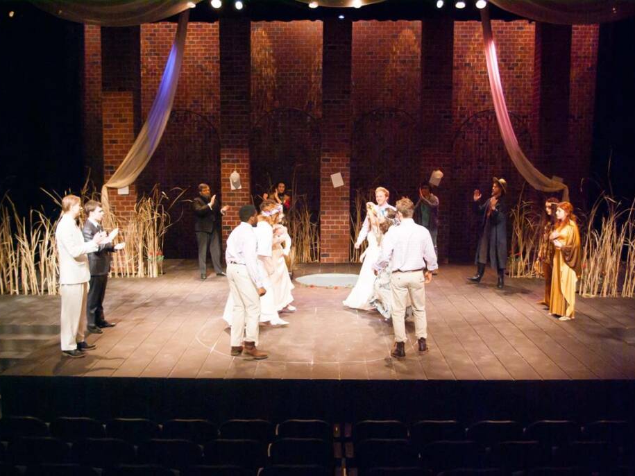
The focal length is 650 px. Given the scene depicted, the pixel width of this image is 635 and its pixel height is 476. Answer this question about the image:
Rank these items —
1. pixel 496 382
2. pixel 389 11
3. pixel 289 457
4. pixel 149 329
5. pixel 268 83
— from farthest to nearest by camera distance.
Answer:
pixel 268 83 > pixel 389 11 > pixel 149 329 > pixel 496 382 > pixel 289 457

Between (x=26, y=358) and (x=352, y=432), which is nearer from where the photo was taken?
(x=352, y=432)

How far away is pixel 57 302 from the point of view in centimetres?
796

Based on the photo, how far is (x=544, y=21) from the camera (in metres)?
6.90

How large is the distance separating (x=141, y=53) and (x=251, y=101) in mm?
2212

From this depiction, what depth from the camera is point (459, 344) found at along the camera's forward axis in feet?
20.8

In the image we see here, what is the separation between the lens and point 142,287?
8.99m

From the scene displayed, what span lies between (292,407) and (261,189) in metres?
7.44

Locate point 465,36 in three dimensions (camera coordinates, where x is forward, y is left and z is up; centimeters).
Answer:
(1196, -272, 371)

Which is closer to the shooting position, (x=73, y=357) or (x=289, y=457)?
(x=289, y=457)

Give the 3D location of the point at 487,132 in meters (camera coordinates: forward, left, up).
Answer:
(12.20, -3.19, 1.98)

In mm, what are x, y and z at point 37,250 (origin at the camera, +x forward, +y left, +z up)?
(10887, 4721, -205)

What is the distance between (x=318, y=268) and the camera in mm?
10477

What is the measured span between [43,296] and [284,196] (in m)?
3.65

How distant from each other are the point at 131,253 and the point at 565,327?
6.17 metres

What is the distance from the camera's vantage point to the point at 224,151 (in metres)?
10.7

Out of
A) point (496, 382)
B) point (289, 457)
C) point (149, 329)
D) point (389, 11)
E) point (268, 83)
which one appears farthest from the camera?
point (268, 83)

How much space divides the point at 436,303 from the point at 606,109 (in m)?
5.58

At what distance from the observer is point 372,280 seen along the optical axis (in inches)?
299

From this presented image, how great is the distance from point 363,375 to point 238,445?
6.61 ft

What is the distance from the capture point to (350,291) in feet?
28.9

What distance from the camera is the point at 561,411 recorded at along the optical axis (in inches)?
211

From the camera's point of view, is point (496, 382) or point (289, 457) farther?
point (496, 382)
